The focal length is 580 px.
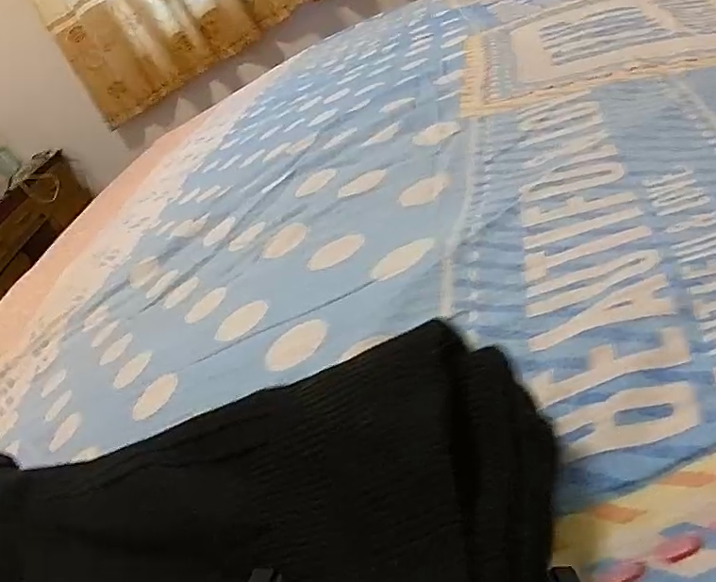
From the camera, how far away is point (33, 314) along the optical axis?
669 millimetres

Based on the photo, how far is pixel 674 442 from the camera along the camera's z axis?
0.112 metres

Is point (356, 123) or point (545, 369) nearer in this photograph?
point (545, 369)

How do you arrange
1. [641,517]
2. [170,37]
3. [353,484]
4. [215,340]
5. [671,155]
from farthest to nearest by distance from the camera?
1. [170,37]
2. [215,340]
3. [671,155]
4. [353,484]
5. [641,517]

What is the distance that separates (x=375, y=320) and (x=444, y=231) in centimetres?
5.9

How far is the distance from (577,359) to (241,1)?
7.616 feet

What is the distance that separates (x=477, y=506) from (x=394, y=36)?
2.900ft

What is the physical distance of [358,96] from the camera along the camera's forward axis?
57.1 cm

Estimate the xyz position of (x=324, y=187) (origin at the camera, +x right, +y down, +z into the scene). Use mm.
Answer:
(-23, -71, 391)

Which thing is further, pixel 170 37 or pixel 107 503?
pixel 170 37

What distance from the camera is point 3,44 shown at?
7.275ft

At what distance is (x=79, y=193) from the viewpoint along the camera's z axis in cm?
253.1

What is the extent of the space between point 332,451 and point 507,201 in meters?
0.154

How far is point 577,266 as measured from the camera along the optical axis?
18.5 centimetres

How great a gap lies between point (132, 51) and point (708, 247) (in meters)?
2.527

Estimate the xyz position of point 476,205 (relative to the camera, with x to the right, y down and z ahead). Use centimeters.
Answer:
(5.4, -4.1, 26.3)

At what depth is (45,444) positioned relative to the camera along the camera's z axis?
326 mm

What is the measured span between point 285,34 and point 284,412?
2328 millimetres

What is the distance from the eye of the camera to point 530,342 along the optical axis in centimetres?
16.7

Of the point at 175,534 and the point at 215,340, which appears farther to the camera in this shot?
the point at 215,340

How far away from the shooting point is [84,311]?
50.3 cm

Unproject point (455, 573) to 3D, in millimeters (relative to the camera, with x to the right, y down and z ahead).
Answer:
(20, 57, 106)

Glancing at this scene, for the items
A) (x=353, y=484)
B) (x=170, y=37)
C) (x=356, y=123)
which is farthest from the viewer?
(x=170, y=37)
